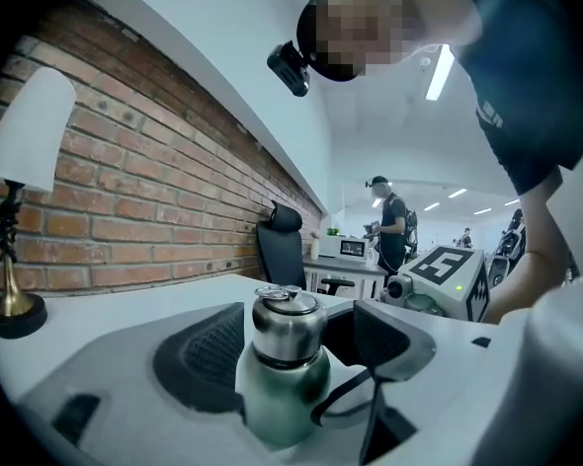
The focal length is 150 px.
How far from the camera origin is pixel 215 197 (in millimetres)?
570

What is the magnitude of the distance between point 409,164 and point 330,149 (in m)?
1.51

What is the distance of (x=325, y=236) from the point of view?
5.666 ft

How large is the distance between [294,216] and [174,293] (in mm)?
786

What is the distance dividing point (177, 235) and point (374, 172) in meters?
2.90

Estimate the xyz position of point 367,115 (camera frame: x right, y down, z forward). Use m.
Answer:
(1.282, -2.084, 2.016)

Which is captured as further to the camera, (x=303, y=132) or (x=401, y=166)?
(x=401, y=166)

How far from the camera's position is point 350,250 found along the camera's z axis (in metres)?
1.59

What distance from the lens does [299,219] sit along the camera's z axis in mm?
1051

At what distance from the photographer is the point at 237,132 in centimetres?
62.4

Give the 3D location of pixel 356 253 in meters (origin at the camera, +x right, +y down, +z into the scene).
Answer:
(0.719, 0.227, 1.559)

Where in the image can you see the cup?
(283, 375)

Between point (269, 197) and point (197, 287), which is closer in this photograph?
point (197, 287)

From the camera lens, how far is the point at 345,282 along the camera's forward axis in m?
1.01

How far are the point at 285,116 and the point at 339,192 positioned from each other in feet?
6.53

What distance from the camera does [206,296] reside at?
0.38m

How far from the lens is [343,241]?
1.64 metres

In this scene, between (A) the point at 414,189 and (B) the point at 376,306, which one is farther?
(A) the point at 414,189
